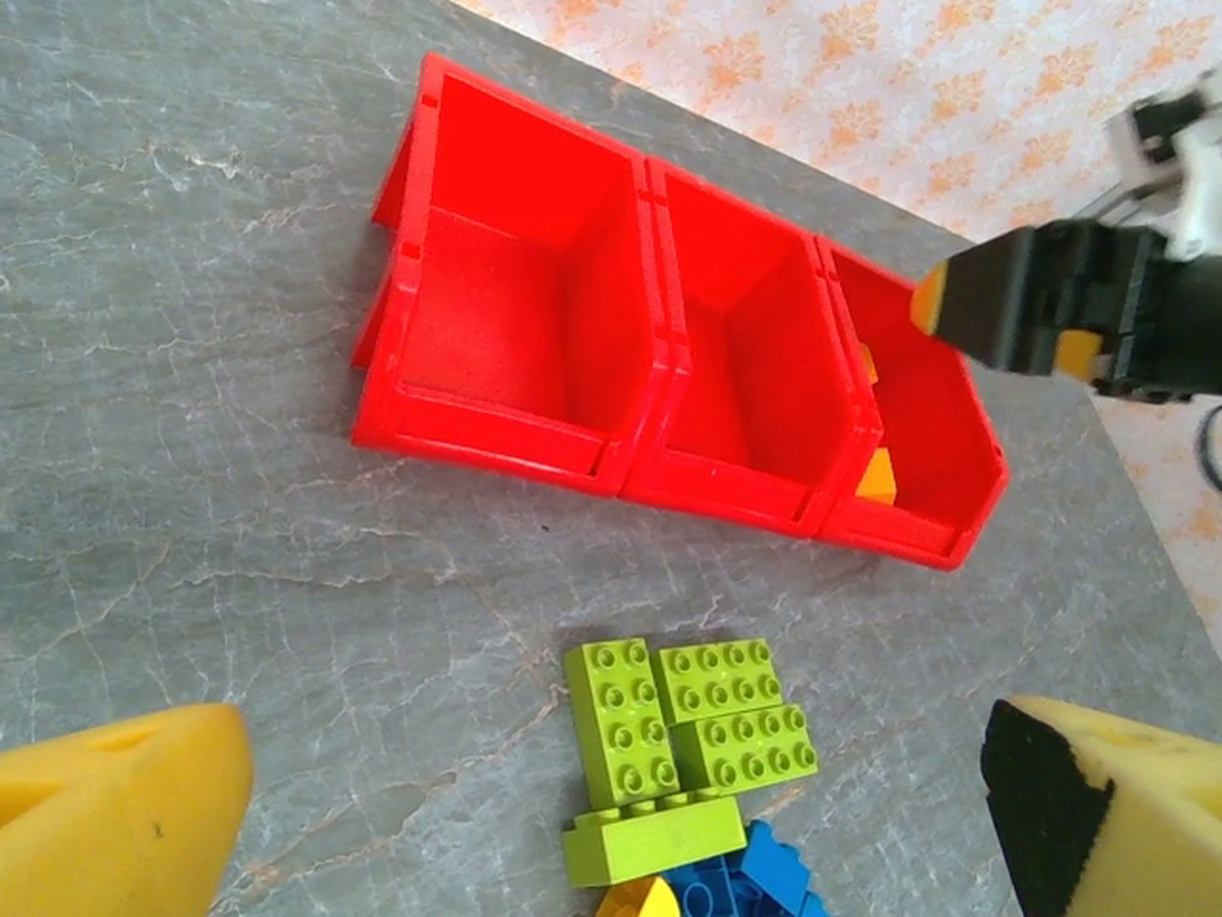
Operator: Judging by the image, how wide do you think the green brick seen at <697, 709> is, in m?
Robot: Roughly 0.031 m.
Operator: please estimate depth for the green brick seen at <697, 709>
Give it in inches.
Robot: Roughly 12.6 in.
